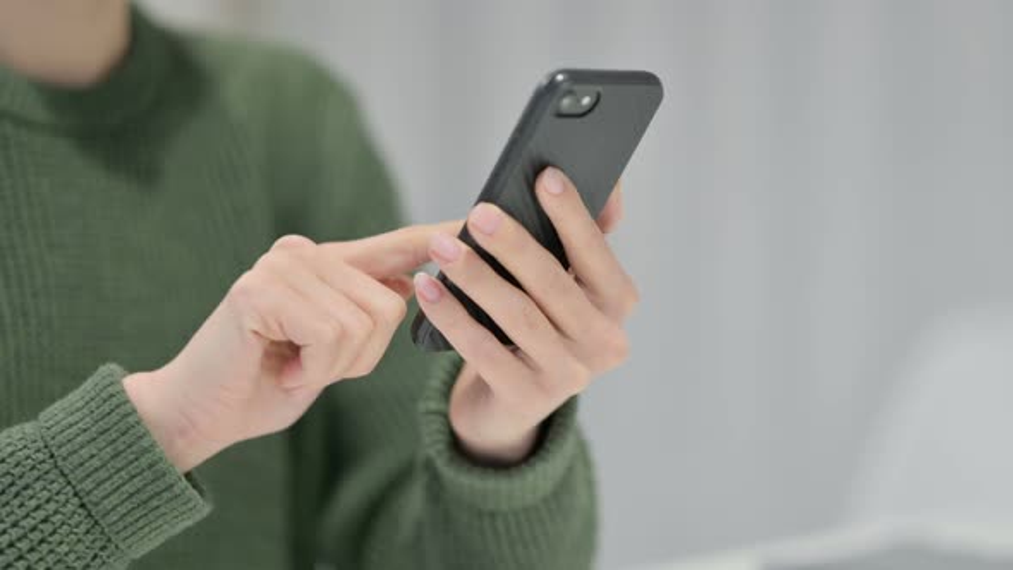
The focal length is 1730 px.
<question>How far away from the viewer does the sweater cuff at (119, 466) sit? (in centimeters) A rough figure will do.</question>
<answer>Measured from the camera, the sweater cuff at (119, 466) is 72 cm away.</answer>
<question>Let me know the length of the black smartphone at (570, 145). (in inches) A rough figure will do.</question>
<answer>A ruler laid along the black smartphone at (570, 145) would read about 5 in.</answer>
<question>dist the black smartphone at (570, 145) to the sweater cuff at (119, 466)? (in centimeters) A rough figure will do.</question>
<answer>The distance of the black smartphone at (570, 145) from the sweater cuff at (119, 466) is about 23 cm.</answer>
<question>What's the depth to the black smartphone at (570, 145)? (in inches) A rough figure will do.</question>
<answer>Looking through the camera, the black smartphone at (570, 145) is about 27 in away.</answer>
